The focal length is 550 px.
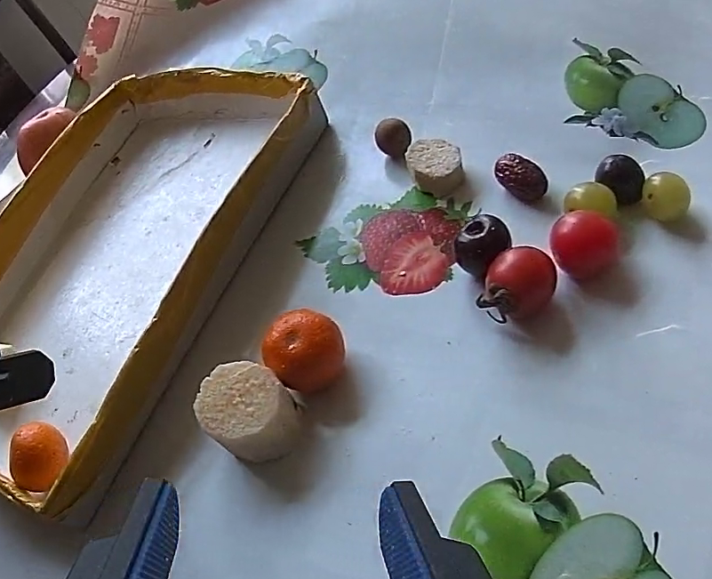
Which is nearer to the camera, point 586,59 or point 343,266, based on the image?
point 343,266

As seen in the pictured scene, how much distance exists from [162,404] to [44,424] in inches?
2.49

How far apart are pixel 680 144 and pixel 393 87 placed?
185 millimetres

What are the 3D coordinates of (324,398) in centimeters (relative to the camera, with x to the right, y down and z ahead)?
(-1.3, 4.8, 23.8)

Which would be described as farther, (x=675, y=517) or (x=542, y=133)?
(x=542, y=133)

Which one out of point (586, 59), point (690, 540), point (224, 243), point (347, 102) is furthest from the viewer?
point (347, 102)

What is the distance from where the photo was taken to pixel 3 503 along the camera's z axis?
246 millimetres

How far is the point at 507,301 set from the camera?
0.22 meters

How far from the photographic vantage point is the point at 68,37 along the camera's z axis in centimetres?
115.6

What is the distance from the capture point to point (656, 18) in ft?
1.04

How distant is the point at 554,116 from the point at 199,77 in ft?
0.81

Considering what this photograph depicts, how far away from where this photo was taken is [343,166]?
0.33m

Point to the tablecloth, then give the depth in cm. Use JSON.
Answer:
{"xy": [657, 417], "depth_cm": 18.9}

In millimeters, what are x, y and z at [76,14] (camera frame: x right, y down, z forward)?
(-674, -728, 1140)

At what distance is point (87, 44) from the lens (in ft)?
1.47

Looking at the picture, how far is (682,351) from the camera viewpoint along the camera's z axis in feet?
0.67

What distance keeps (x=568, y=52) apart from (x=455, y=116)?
0.09 metres

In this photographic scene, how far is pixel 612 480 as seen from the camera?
180 millimetres
